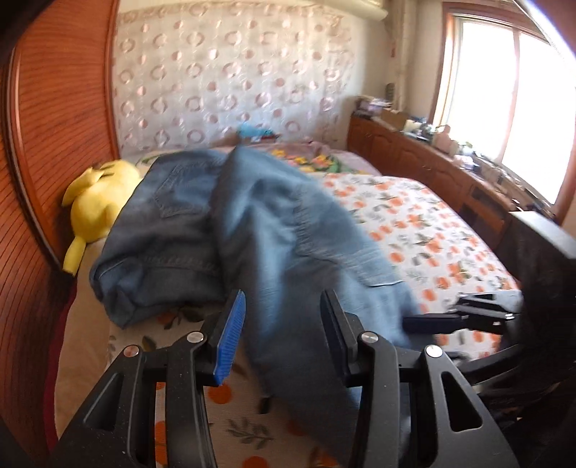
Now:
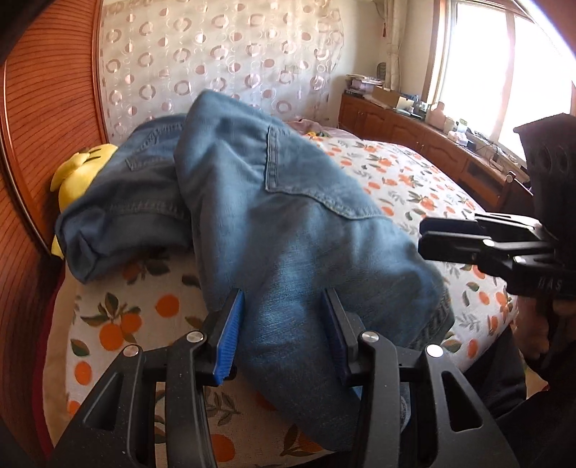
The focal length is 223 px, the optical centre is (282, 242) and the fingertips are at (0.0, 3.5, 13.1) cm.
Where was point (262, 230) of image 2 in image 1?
[296, 292]
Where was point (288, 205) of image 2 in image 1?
[320, 269]
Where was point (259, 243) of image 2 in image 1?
[293, 303]
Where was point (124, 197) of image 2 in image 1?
[160, 250]
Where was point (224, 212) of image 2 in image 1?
[262, 279]
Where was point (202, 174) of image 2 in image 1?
[241, 240]
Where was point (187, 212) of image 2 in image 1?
[222, 269]
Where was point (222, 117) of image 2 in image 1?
[257, 178]
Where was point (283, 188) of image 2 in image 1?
[313, 252]
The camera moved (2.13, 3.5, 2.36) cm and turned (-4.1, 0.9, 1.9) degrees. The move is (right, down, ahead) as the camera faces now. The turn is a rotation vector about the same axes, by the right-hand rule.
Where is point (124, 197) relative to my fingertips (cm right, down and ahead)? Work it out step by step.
Same point in image 1: (160, 250)
Lens distortion: too large to triangulate
Depth by eye ≈ 14.5 cm
Right of the camera ≈ -12.9 cm
Down from the camera ≈ -3.7 cm
From the fingertips = (right, down, depth) - fingertips = (-12.9, -3.7, 14.5) - (0.0, 3.5, 13.1) = (-12.9, -7.2, 1.4) cm
Is that point where the fingertips would close? no
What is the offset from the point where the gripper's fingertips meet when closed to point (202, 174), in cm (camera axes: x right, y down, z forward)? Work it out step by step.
Same point in image 1: (241, 240)
Lens distortion: too large to triangulate
Depth by eye ≈ 14.0 cm
Right of the camera ≈ -5.5 cm
Down from the camera ≈ -4.6 cm
From the fingertips = (right, down, depth) - fingertips = (-5.5, -4.6, 14.0) - (0.0, 3.5, 13.1) = (-5.5, -8.1, 0.9) cm
Is that point where the fingertips would close? no
